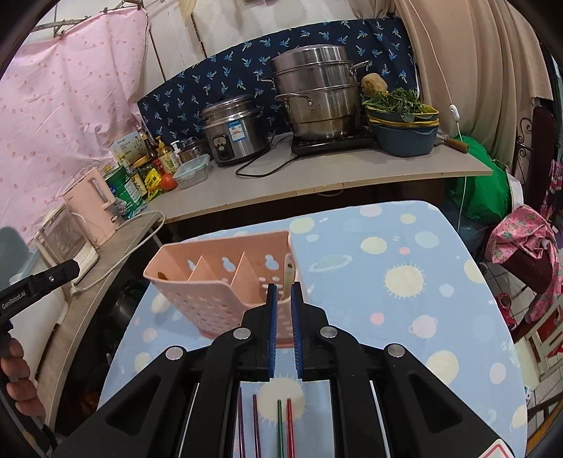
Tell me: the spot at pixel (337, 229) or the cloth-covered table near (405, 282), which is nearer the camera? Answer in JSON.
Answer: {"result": "cloth-covered table near (405, 282)"}
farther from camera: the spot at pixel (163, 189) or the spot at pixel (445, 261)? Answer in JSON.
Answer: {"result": "spot at pixel (163, 189)"}
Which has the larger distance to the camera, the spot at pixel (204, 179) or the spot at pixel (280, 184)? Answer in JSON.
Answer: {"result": "spot at pixel (204, 179)"}
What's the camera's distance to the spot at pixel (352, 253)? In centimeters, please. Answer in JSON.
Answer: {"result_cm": 36.2}
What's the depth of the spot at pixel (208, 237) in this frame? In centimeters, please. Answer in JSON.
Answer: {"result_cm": 53.5}
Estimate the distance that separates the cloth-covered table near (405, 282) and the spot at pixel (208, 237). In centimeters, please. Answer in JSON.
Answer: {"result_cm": 45.5}
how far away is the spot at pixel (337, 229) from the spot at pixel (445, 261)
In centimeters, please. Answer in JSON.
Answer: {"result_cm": 21.8}
